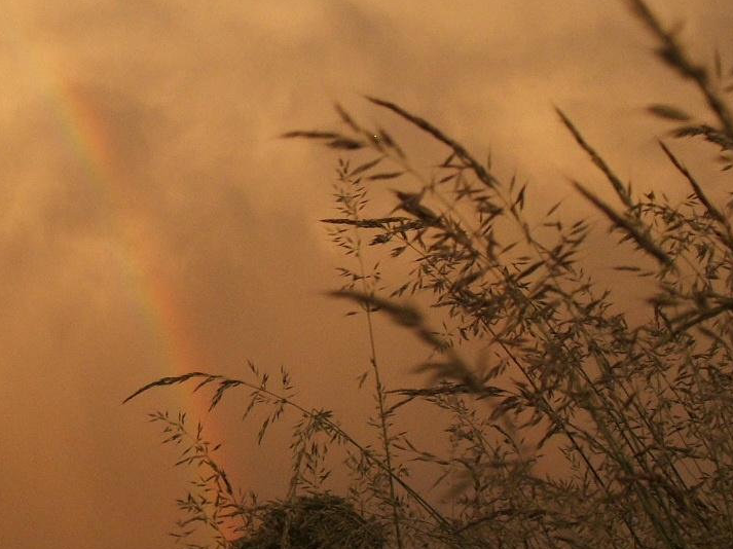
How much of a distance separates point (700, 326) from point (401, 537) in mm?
1542

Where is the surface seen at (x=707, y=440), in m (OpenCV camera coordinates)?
(0.66, 0.32, 2.70)

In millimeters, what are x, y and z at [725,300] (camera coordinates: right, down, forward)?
(470, 34, 1831)

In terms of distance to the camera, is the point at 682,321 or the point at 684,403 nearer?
the point at 682,321

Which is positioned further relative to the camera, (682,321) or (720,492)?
(720,492)

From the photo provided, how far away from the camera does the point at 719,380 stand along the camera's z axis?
8.80ft

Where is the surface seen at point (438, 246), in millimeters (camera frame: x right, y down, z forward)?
(140, -57, 2678)

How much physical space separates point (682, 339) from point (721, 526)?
1.57ft

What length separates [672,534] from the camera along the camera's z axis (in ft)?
7.79

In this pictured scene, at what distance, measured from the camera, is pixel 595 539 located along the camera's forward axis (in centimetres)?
244

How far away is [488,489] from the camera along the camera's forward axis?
2.73m

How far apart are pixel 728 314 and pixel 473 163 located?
492 mm

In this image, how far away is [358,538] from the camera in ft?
12.4

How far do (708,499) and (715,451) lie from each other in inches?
6.1

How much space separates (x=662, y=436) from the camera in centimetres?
259

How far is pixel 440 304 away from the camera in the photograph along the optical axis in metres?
2.85

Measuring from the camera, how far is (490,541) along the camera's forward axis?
3051 millimetres

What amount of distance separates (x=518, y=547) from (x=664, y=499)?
0.68 meters

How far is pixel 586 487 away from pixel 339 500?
1.51 meters

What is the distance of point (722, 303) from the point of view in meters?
1.82
